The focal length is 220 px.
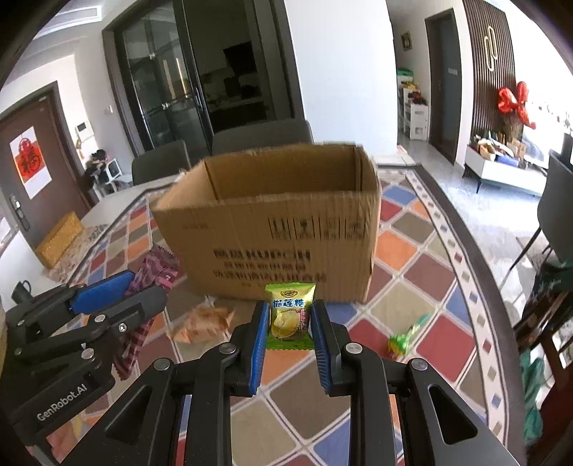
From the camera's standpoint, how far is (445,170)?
6.370ft

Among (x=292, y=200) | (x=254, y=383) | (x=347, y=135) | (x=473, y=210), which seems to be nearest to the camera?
(x=254, y=383)

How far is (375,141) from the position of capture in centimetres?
122.3

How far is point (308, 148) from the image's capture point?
0.879 feet

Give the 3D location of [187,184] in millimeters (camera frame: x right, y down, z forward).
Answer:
(-136, -83, 265)

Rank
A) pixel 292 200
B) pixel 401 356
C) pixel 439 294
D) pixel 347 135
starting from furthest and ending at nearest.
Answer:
pixel 347 135, pixel 439 294, pixel 401 356, pixel 292 200

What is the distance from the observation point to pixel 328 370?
6.9 cm

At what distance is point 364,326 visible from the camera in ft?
0.76

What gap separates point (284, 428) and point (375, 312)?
0.17 m

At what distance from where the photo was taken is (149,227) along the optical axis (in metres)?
0.48

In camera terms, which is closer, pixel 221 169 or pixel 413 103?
pixel 221 169

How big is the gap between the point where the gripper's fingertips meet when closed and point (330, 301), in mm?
136

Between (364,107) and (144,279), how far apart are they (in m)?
1.40

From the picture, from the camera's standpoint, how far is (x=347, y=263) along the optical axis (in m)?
0.20

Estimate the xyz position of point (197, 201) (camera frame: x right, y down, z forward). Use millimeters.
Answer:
(-131, -64, 288)

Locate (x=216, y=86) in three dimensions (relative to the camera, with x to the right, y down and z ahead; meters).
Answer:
(-1.176, -2.578, 2.713)

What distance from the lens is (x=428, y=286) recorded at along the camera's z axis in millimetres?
248

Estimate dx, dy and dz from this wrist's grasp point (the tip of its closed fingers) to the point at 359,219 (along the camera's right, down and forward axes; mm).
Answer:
(53, -58, 37)

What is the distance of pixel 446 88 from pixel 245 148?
9.841ft

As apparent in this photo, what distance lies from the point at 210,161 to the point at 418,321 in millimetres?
356

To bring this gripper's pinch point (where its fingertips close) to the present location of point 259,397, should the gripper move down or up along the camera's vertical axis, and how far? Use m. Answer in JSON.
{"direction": "down", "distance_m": 0.119}

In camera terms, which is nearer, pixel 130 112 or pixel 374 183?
pixel 374 183

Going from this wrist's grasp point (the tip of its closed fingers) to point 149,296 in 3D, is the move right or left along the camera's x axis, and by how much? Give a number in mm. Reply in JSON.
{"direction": "left", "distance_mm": 81}

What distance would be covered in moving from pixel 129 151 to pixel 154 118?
0.39 meters

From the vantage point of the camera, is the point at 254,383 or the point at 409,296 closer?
the point at 254,383

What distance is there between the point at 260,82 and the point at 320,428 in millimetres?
1769

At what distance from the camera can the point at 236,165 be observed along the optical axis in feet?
0.98
